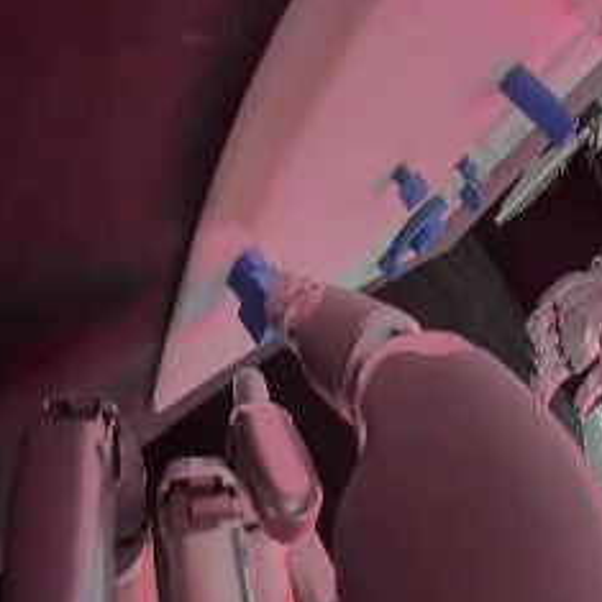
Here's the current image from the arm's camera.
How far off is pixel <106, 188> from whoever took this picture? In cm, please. 8.3cm.
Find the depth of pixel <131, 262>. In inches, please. 4.2in.
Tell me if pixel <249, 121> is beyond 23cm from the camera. No.
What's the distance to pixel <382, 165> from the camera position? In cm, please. 14.5cm.
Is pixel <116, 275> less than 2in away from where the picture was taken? No.
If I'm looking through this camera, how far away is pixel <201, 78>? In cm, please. 8.0cm.
